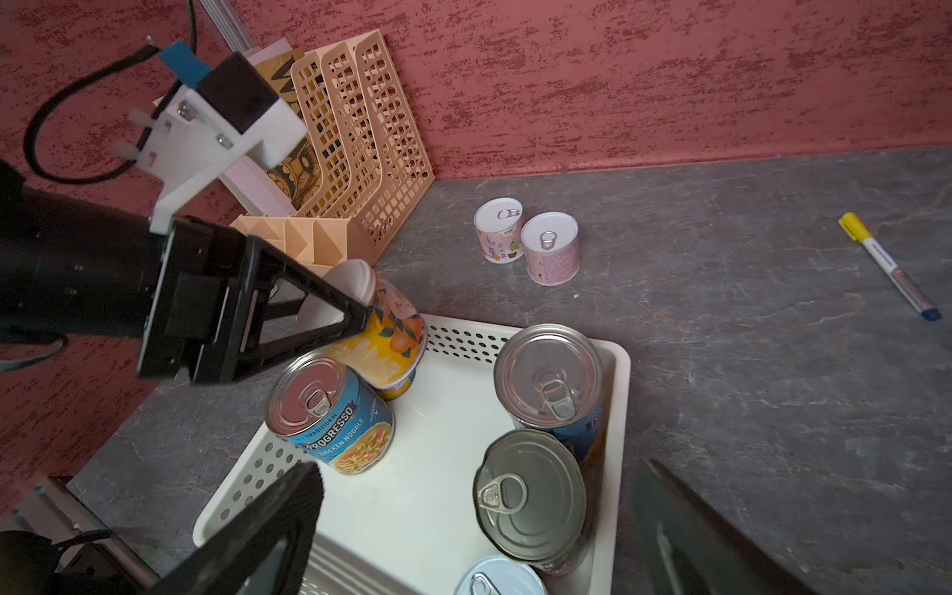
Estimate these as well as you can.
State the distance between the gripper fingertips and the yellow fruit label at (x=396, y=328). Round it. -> 16 centimetres
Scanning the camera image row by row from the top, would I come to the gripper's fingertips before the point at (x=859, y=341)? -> no
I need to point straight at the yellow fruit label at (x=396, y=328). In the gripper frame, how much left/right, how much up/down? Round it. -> 5 centimetres left, 4 centimetres down
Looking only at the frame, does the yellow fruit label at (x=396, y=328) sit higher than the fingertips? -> yes
